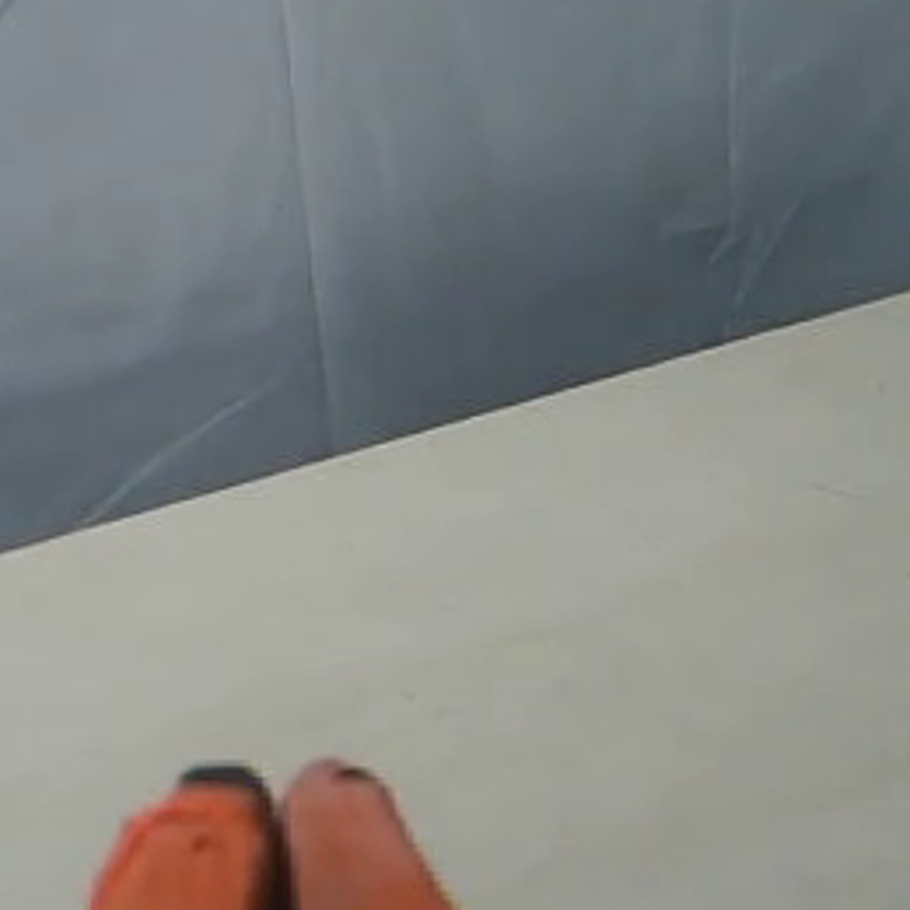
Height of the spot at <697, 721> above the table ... 0.0 cm
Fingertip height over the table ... 30.0 cm
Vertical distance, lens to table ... 38.4 cm
